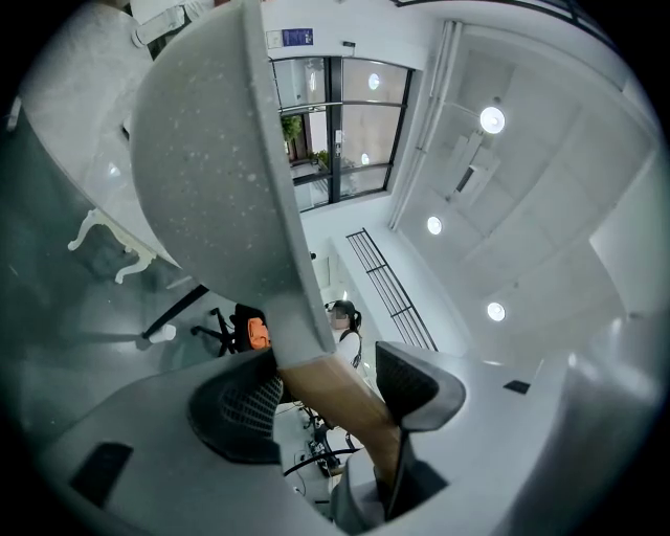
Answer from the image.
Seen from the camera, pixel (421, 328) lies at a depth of 382.4 cm.
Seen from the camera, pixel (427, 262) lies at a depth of 475.8 cm.
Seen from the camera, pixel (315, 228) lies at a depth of 444.4 cm.
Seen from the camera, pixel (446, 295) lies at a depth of 424.4 cm.
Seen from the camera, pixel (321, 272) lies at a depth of 675.3 cm.
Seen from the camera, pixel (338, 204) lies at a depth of 412.7 cm.
